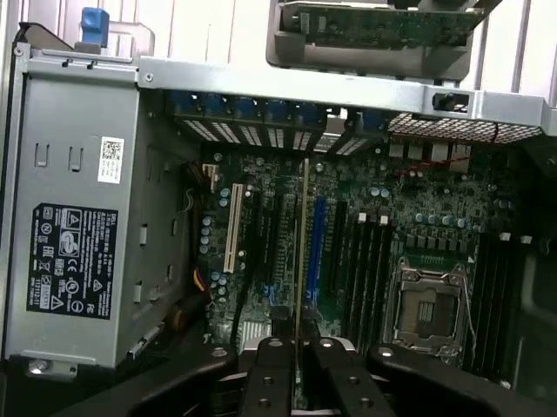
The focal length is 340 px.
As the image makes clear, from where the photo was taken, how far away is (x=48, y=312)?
0.652 feet

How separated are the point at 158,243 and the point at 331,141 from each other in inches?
6.03

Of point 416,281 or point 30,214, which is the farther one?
point 416,281

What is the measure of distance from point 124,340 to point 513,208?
0.359 m

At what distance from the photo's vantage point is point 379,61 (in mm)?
350

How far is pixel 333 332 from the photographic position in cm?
34.1

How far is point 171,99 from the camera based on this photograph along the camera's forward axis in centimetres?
22.8

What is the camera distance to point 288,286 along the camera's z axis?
34.3 cm

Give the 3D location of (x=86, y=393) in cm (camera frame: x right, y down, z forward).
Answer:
(-11.3, 10.7, 20.0)

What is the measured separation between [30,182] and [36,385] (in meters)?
0.121

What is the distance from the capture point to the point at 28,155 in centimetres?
19.6

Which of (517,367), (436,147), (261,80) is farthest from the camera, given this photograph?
(517,367)

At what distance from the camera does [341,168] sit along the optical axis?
339mm

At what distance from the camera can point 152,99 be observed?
212 millimetres

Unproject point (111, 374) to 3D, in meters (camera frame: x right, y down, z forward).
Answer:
(-0.098, 0.096, 0.200)

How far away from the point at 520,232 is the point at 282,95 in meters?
0.292

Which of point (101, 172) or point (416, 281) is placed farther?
point (416, 281)
